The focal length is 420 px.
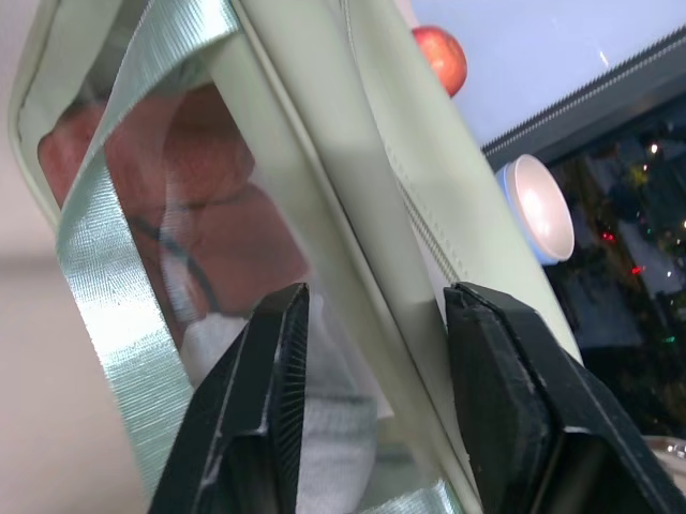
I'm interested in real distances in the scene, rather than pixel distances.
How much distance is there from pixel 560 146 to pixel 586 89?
0.328 feet

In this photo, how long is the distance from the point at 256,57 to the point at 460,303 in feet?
0.213

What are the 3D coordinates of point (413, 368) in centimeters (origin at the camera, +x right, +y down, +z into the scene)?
(1.6, 2.4, 9.1)

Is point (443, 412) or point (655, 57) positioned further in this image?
point (655, 57)

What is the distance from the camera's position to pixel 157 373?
0.130 meters

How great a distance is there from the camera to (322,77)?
0.279ft

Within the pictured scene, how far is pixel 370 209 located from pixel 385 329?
0.084 ft

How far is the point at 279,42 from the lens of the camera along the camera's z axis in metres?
0.084

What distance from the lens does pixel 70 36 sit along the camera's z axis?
0.140 meters

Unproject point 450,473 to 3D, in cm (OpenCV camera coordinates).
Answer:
(2.5, 4.9, 9.4)

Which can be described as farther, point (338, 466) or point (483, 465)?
point (338, 466)

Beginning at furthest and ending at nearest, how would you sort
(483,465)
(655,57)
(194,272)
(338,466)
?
(655,57) > (194,272) > (338,466) > (483,465)

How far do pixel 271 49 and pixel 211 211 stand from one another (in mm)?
91

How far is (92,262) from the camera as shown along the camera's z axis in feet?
0.429

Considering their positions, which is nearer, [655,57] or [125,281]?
[125,281]

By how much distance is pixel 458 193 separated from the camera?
0.425 ft

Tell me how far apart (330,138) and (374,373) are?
0.174 ft

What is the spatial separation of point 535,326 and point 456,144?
78mm

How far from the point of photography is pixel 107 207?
13.1 centimetres

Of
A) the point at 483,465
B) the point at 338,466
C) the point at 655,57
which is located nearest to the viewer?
the point at 483,465

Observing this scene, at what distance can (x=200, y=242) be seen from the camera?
0.536 ft

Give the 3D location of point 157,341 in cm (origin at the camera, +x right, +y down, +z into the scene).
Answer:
(-5.7, 2.7, 13.3)

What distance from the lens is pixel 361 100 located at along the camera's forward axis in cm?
8.8
